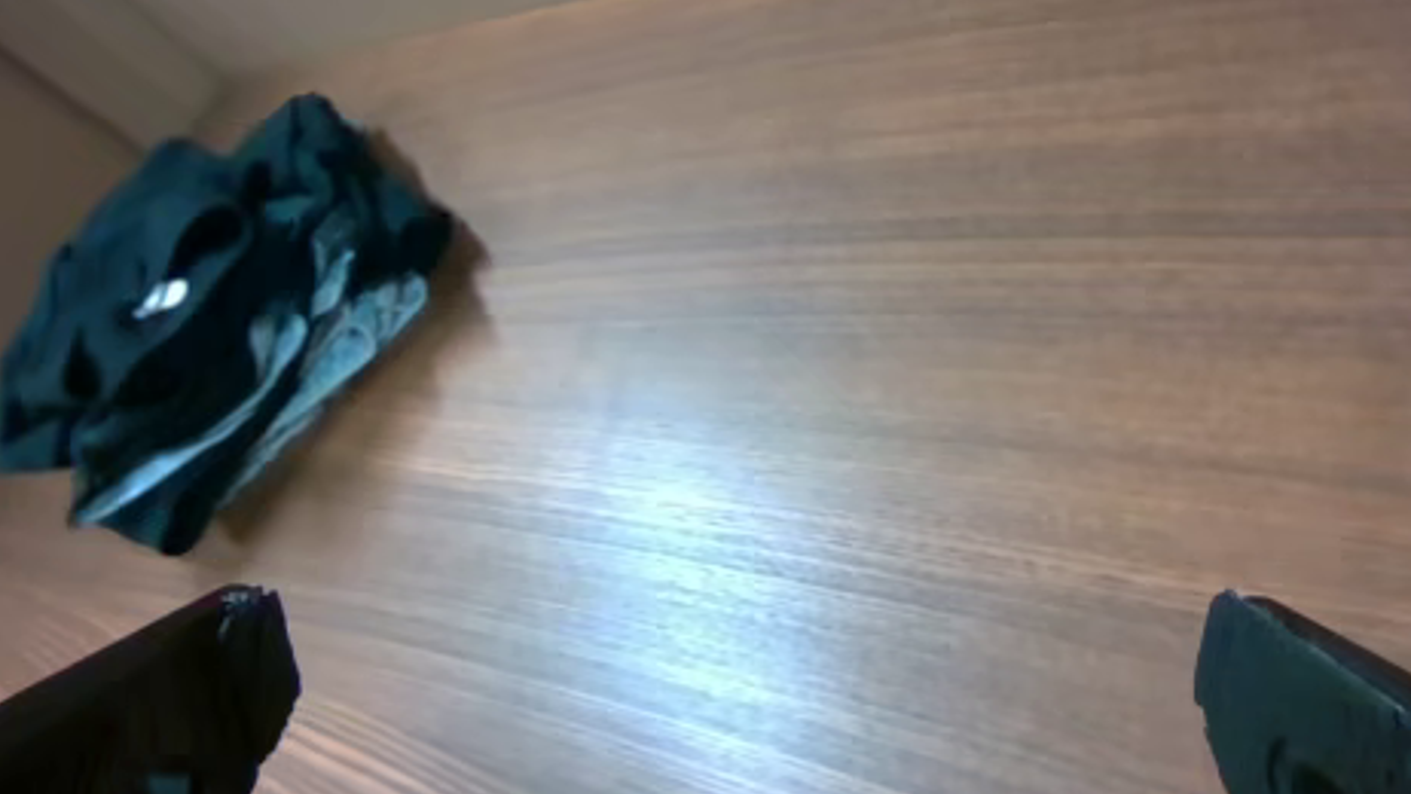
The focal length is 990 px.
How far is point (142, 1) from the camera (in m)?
0.927
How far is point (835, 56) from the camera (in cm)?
56.9
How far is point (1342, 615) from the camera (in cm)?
31.0
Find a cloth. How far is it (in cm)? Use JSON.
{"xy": [236, 282], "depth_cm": 55.5}
